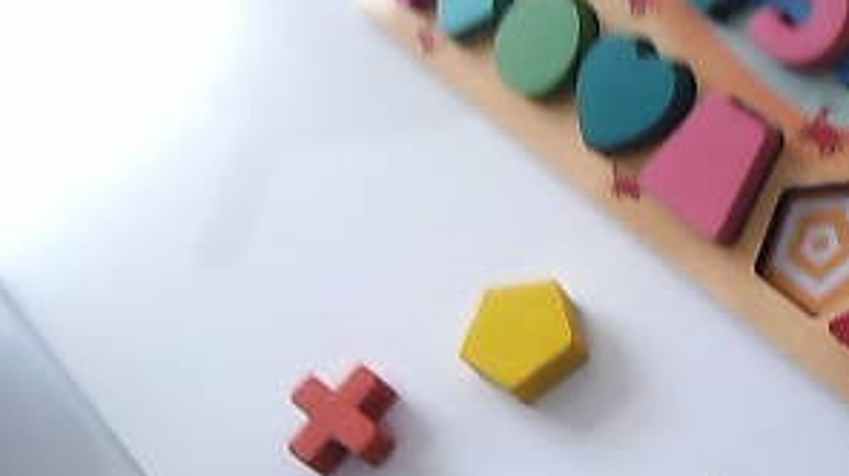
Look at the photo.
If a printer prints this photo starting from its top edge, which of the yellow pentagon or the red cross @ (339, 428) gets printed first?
the yellow pentagon
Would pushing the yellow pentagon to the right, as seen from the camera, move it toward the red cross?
no
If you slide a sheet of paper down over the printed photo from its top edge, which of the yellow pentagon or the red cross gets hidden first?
the yellow pentagon
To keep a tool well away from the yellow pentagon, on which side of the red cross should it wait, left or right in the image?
left
